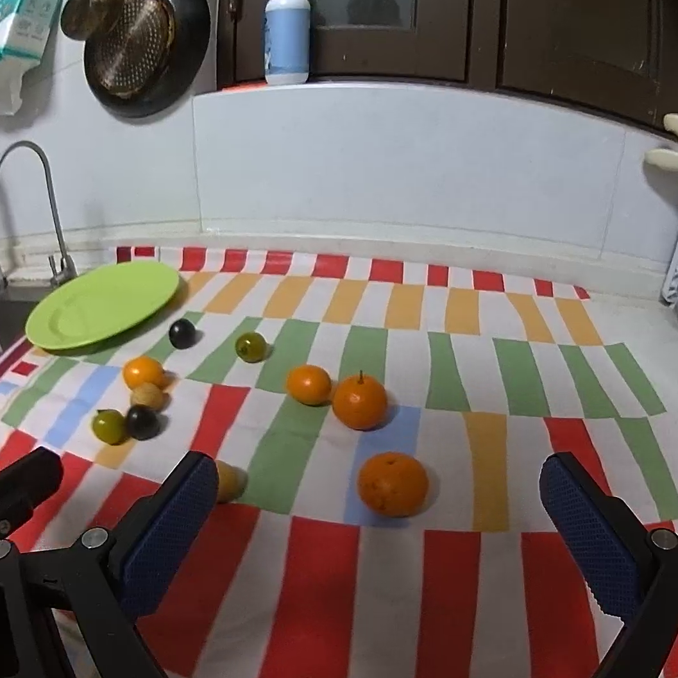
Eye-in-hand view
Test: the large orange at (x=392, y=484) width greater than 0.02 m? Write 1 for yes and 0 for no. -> 1
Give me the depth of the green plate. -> Close to 0.425 m.
